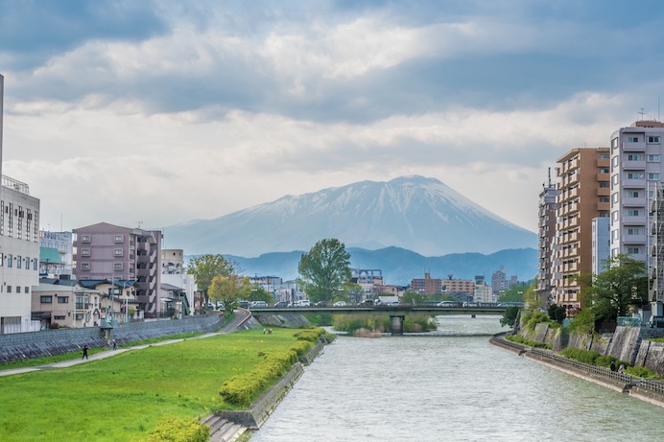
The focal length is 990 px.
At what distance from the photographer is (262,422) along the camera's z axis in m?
52.9

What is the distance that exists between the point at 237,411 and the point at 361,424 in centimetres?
685

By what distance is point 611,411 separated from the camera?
193 feet

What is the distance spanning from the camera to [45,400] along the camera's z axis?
47240 mm

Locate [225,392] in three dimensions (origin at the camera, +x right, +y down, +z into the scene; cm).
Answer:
(-584, 939, 5430)

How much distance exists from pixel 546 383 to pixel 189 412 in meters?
38.8

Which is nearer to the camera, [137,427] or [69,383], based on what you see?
[137,427]

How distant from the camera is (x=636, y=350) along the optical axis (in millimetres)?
77907

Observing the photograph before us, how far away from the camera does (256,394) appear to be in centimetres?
5872

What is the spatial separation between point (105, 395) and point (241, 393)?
7260mm

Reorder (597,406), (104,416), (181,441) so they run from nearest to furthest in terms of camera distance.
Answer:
1. (181,441)
2. (104,416)
3. (597,406)

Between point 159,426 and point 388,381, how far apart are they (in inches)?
1666

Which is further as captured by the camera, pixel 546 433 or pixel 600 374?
pixel 600 374

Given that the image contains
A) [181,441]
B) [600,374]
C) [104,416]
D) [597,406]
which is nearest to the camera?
[181,441]

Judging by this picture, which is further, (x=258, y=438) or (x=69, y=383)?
(x=69, y=383)

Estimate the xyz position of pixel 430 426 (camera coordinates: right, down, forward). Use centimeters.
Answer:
(526, 1098, 5264)

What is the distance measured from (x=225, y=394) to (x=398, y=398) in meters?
16.3

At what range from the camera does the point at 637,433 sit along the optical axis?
161ft

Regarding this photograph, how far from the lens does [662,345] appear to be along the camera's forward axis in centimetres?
7208

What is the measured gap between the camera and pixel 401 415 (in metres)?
56.9

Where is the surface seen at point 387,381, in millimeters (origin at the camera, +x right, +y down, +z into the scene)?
(4463, 12934, 79590)

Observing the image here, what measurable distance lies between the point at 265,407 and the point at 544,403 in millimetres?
19152

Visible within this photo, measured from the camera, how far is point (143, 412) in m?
44.7
